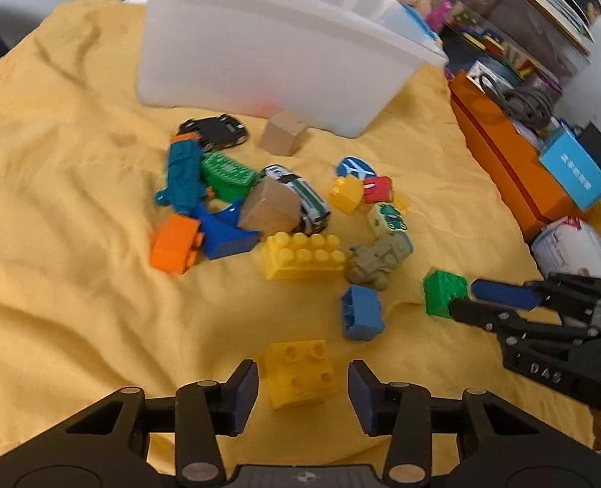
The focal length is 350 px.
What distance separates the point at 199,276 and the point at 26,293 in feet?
0.33

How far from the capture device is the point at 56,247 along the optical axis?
0.16m

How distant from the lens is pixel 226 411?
86 millimetres

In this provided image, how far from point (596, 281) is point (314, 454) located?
222mm

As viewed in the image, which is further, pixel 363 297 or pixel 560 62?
pixel 560 62

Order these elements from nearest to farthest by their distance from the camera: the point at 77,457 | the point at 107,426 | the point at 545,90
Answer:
the point at 77,457, the point at 107,426, the point at 545,90

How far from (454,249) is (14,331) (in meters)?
0.33

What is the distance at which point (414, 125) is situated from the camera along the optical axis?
436mm

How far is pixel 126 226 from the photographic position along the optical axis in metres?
0.19

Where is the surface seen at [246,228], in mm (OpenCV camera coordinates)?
(-33, -9, 213)

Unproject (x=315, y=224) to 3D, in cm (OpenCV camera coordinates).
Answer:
(1.0, -1.3, 23.3)

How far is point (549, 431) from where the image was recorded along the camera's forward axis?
59 mm

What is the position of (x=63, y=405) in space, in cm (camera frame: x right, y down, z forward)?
(-10.5, 6.7, 11.5)

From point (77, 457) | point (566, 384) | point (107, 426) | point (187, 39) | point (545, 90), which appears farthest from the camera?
point (545, 90)

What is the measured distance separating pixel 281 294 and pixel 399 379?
0.09m

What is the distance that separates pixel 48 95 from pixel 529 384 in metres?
0.47

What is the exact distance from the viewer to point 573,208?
13.77 inches

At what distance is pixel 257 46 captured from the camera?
0.24 m

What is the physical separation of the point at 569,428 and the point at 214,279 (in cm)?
34.9

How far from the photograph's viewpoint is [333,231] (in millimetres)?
254

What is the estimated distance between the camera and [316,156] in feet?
1.00

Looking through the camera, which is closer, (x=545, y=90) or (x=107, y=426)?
(x=107, y=426)

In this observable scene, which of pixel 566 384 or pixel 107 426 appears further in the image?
pixel 566 384
